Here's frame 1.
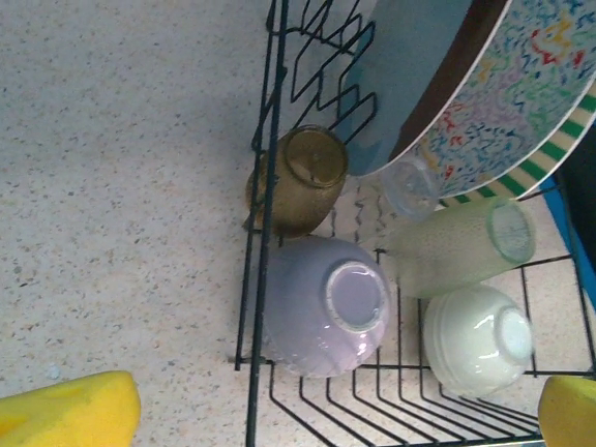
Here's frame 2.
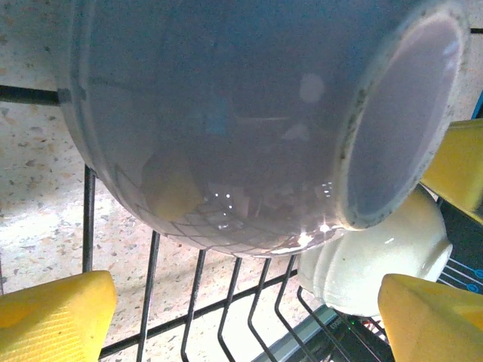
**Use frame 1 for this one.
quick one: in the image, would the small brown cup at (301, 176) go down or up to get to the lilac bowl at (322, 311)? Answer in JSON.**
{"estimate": "down"}

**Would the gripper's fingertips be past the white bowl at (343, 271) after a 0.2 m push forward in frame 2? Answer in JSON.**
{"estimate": true}

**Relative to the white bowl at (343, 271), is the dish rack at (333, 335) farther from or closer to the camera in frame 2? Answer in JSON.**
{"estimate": "farther"}

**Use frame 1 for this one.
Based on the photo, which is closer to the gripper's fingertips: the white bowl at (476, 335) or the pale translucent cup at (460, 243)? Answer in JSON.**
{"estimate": "pale translucent cup"}

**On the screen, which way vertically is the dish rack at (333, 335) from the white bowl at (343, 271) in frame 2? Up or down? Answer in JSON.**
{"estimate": "down"}

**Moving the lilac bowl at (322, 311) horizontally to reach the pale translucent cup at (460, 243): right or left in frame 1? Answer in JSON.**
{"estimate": "right"}

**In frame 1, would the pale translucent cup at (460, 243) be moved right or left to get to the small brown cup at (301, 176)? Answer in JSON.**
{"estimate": "left"}

